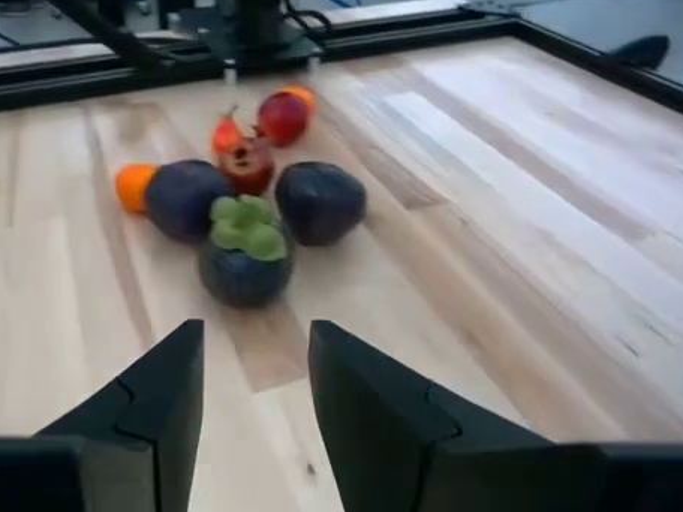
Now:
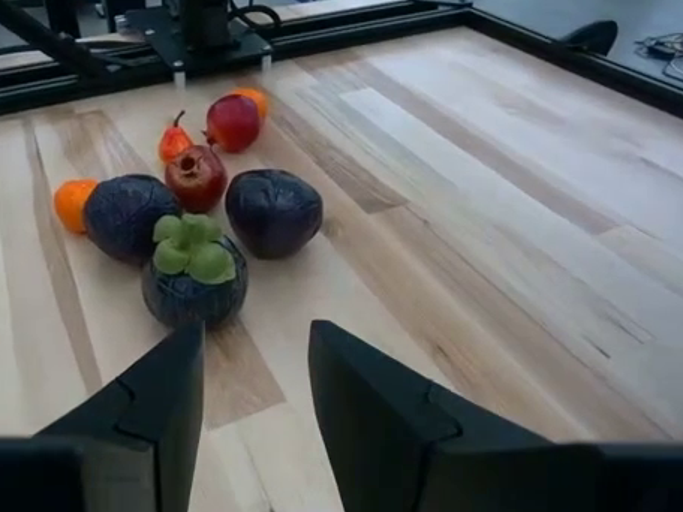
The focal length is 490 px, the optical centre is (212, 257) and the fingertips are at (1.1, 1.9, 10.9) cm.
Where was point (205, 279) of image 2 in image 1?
[259, 255]
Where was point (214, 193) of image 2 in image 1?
[265, 181]
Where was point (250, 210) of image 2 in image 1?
[298, 199]
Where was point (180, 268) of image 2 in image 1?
[236, 245]
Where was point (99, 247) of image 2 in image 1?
[156, 225]
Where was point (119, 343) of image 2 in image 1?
[172, 309]
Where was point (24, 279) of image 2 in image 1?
[86, 250]
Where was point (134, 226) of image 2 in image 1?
[191, 206]
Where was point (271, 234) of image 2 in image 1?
[316, 222]
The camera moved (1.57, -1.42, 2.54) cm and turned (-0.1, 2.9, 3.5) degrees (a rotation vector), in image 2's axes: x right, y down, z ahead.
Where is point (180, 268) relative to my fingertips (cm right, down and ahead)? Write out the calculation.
Match in image 1: (236, 245)
Lens distortion: small
Corrected for the turn = (236, 245) rotated by (0.1, -2.9, -3.5) degrees = (210, 243)
Disparity in x = 210 − 180 = 30 px
Pixels from centre = 210 − 212 = -2 px
Depth = (focal length × move right − pixels from centre × move ahead) / disparity = (490 × 1.57 − (-2) × 2.54) / 30 = (769.3 − (-5.08)) / 30 = 774.38 / 30 = 25.8 cm
Right of the camera = (x − centre x) × depth / focal length = (180 − 212) × 25.8 / 490 = -1.7 cm
Down from the camera = (y − centre y) × depth / focal length = (268 − 257) × 25.8 / 490 = 0.6 cm
Offset = (right, down, depth) − fingertips = (-1.7, 0.6, 25.8) − (1.1, 1.9, 10.9) = (-2.8, -1.3, 14.9) cm
Would the fingertips close on that exact spot? no
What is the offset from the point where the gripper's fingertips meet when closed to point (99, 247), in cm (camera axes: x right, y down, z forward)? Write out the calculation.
Match in image 1: (156, 225)
Lens distortion: small
Corrected for the turn = (156, 225) rotated by (0.1, -2.9, -3.5) degrees = (129, 228)
Disparity in x = 129 − 99 = 30 px
Pixels from centre = 129 − 212 = -83 px
Depth = (focal length × move right − pixels from centre × move ahead) / disparity = (490 × 1.57 − (-83) × 2.54) / 30 = (769.3 − (-210.82)) / 30 = 980.12 / 30 = 32.7 cm
Right of the camera = (x − centre x) × depth / focal length = (99 − 212) × 32.7 / 490 = -7.5 cm
Down from the camera = (y − centre y) × depth / focal length = (247 − 257) × 32.7 / 490 = -0.7 cm
Offset = (right, down, depth) − fingertips = (-7.5, -0.7, 32.7) − (1.1, 1.9, 10.9) = (-8.6, -2.6, 21.8) cm
Would the fingertips close on that exact spot? no
